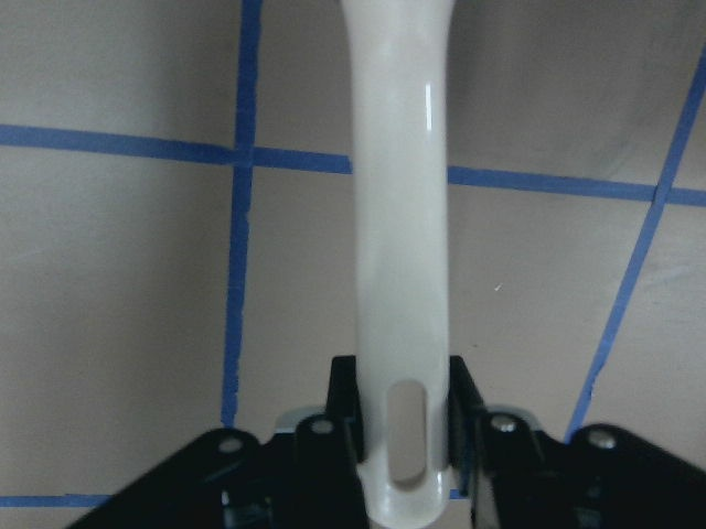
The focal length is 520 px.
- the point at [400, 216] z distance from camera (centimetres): 12.9
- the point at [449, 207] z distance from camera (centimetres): 29.3
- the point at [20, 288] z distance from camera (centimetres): 27.9
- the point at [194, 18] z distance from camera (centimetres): 24.0
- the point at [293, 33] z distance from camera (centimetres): 24.8
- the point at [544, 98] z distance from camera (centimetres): 27.6
